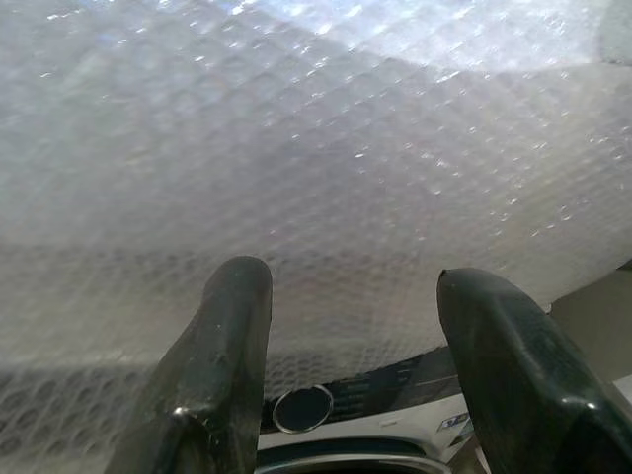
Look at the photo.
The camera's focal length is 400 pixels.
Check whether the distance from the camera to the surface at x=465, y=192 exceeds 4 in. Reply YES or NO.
YES

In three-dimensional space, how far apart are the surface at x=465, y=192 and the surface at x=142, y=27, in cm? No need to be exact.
14 cm

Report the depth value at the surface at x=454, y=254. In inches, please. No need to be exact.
8 in

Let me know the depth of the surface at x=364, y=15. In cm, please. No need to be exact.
13 cm

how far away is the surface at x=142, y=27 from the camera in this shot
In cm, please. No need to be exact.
11 cm

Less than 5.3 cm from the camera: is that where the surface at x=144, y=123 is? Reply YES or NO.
NO

